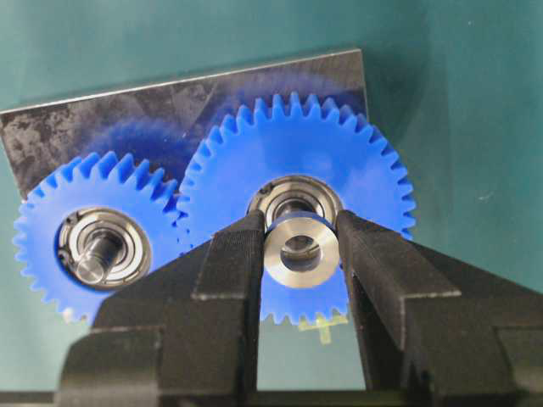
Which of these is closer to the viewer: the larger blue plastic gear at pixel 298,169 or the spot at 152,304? spot at 152,304
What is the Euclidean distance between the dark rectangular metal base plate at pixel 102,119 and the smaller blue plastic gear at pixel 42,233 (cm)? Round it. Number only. 5
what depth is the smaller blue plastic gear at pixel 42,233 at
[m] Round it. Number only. 0.20
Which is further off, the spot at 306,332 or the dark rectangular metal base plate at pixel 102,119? spot at 306,332
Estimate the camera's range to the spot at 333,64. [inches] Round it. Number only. 9
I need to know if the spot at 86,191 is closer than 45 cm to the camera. Yes.
